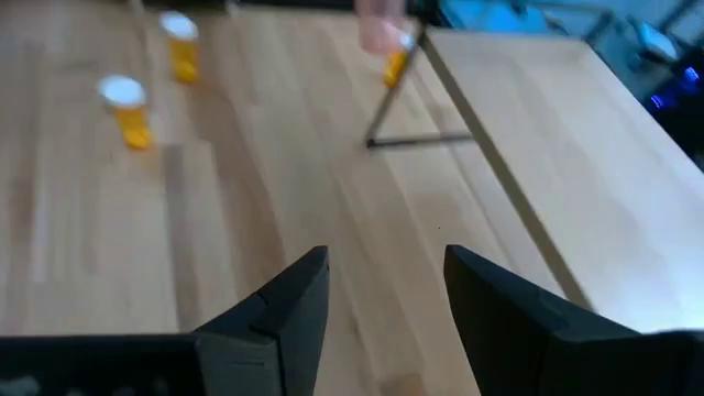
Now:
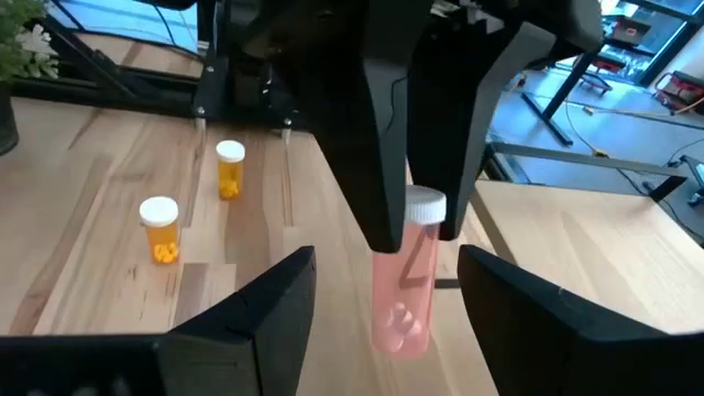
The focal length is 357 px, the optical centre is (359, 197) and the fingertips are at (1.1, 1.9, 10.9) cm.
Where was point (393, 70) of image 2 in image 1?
out of view
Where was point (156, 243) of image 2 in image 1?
[127, 128]
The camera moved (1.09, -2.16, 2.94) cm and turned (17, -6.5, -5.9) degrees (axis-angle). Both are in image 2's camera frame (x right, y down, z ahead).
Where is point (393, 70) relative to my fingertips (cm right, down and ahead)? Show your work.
Same point in image 1: out of view, so can't triangulate
Depth by eye ≈ 9.0 cm
Right of the camera = (x − centre x) × depth / focal length = (393 − 359) × 9.0 / 357 = 0.9 cm
Down from the camera = (y − centre y) × depth / focal length = (70 − 197) × 9.0 / 357 = -3.2 cm
Offset = (right, down, depth) − fingertips = (0.9, -3.2, 9.0) − (1.1, 1.9, 10.9) = (-0.2, -5.1, -1.9) cm
Would the fingertips close on that exact spot? no
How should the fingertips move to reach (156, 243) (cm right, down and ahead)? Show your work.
Same point in image 1: (127, 128)
Lens distortion: small
Corrected for the turn = (127, 128) rotated by (-17, 6.5, 5.9) degrees = (187, 216)
Parallax in x = 187 − 156 = 31 px
Pixels from centre = 187 − 359 = -172 px
Depth = (focal length × move right − pixels from centre × move ahead) / parallax = (357 × 1.09 − (-172) × 2.94) / 31 = (389.13 − (-505.68)) / 31 = 894.81 / 31 = 28.9 cm
Right of the camera ≈ -16.6 cm
Down from the camera ≈ 3.7 cm
Offset = (right, down, depth) − fingertips = (-16.6, 3.7, 28.9) − (1.1, 1.9, 10.9) = (-17.7, 1.8, 18.0) cm
Would the fingertips close on that exact spot? no
